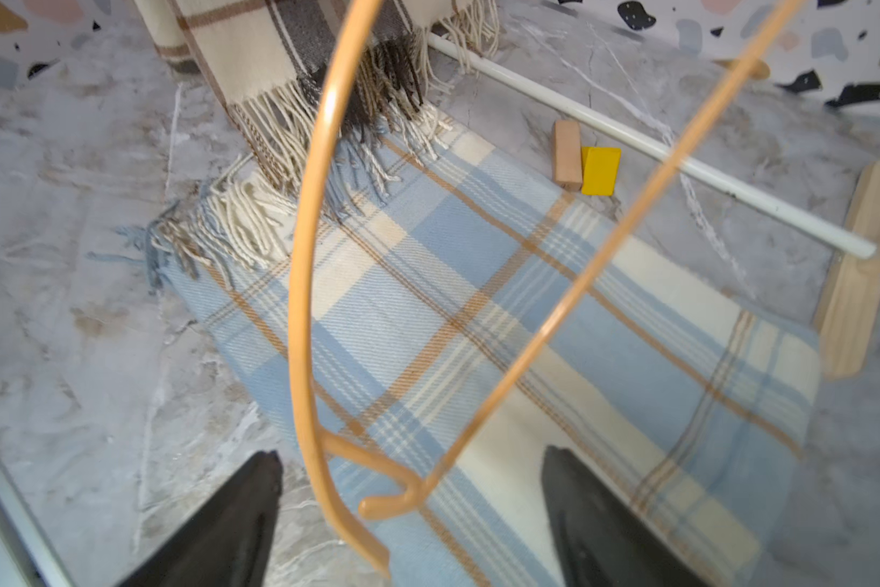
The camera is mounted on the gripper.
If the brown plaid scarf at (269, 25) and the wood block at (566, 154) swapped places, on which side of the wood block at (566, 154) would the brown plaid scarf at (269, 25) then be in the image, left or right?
Right
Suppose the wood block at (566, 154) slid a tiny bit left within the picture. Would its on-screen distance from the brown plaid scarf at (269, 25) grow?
No
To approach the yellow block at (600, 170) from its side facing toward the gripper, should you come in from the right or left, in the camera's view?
Left
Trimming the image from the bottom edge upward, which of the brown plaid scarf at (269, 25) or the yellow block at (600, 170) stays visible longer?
The brown plaid scarf
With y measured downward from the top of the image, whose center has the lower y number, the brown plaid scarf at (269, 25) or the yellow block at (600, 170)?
The brown plaid scarf
